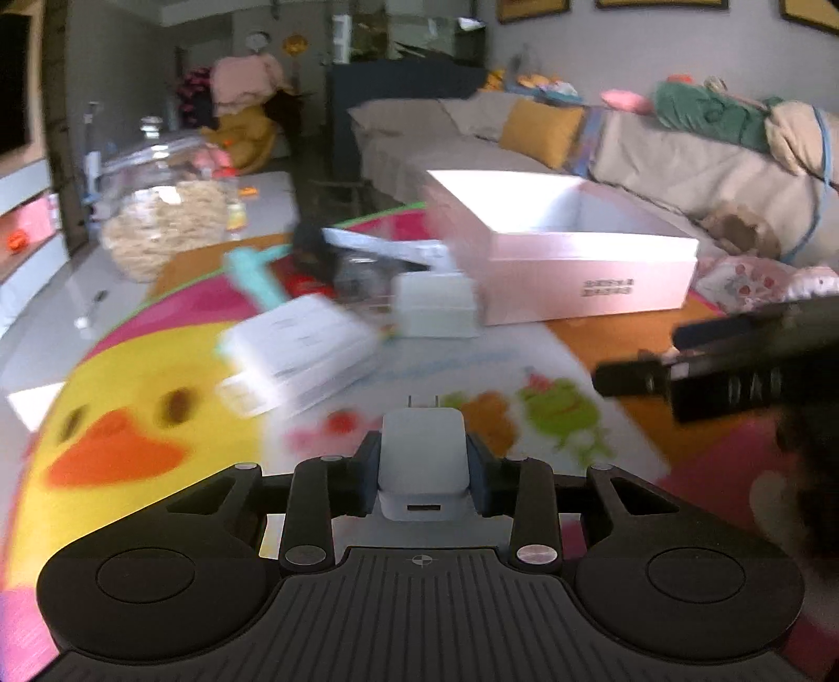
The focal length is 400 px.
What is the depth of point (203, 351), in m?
0.23
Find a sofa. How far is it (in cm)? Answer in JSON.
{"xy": [655, 157], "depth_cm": 95.7}
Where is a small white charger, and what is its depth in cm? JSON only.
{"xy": [422, 464], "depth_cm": 12.5}
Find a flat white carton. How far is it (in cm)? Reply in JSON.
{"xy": [299, 351], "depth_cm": 20.3}
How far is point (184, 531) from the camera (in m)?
0.06
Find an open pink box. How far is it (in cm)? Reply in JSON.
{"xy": [587, 286], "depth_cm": 26.6}
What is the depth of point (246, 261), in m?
0.25
